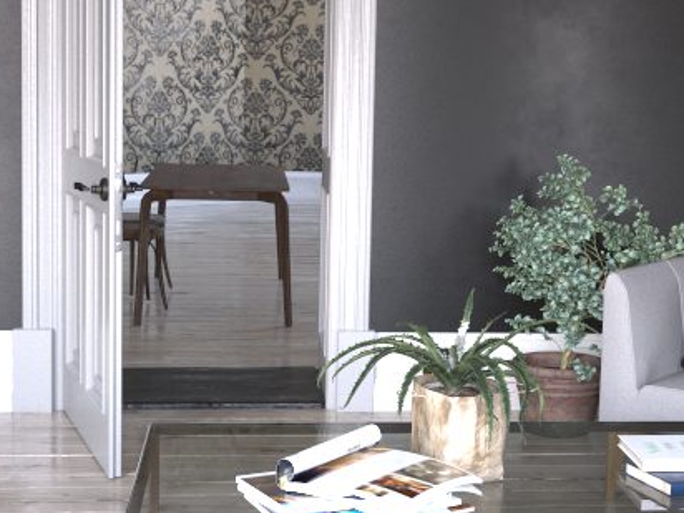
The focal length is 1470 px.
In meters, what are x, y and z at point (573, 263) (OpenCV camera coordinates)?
(0.85, 0.02, 5.35)

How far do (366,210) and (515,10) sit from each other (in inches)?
40.3

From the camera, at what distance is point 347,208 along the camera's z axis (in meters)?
6.07

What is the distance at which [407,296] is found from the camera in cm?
614

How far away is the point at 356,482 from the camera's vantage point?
2.72 meters

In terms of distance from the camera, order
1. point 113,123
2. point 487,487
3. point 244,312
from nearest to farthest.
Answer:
point 487,487 < point 113,123 < point 244,312

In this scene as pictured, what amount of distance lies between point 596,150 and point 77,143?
2110 mm

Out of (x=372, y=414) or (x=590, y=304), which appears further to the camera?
(x=372, y=414)

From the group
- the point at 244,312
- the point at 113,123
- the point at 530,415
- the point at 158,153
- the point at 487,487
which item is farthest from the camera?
the point at 158,153

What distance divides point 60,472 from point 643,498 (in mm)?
2733

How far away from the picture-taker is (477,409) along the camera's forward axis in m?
3.04

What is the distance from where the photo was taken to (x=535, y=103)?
6062 mm

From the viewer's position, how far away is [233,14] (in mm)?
14781

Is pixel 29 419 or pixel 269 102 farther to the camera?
pixel 269 102

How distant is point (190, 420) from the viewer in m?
5.95

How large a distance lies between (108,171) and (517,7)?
196 centimetres

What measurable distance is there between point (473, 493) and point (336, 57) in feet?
10.7

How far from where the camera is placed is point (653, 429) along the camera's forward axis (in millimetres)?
3571

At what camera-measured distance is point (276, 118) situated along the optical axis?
591 inches

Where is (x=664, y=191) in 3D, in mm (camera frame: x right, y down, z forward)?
(1367, -274, 6149)

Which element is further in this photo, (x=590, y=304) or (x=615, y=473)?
(x=590, y=304)

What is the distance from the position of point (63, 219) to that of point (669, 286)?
2.48 meters

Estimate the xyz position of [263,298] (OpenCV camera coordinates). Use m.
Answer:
(-0.48, 0.25, 9.05)
